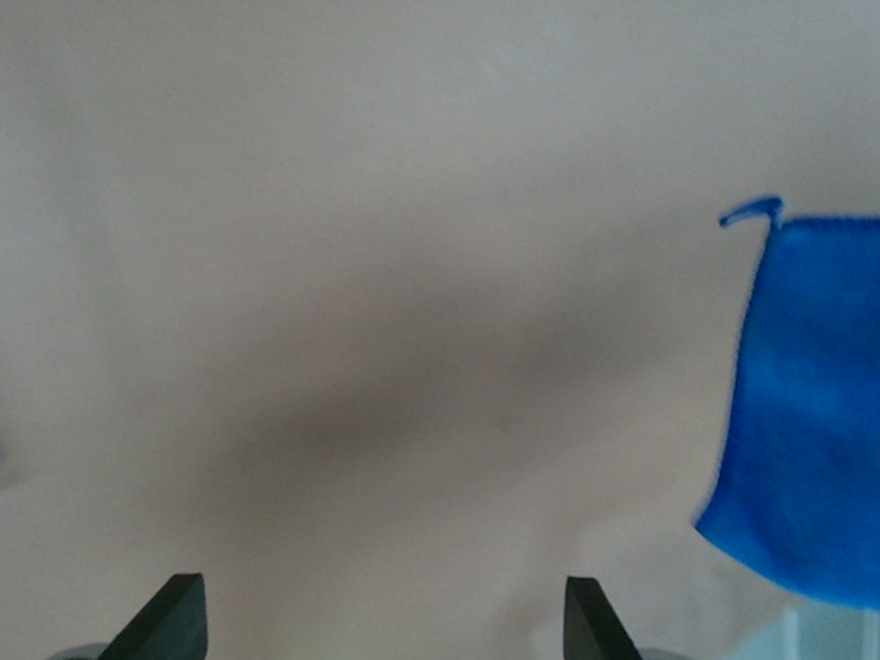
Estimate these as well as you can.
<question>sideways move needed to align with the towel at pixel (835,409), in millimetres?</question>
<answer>187 to the right</answer>
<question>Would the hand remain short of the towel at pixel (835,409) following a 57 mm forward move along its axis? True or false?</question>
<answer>True.</answer>
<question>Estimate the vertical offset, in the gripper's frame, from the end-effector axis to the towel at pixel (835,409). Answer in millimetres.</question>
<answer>43 up</answer>
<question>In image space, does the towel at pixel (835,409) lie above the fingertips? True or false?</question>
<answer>True.</answer>
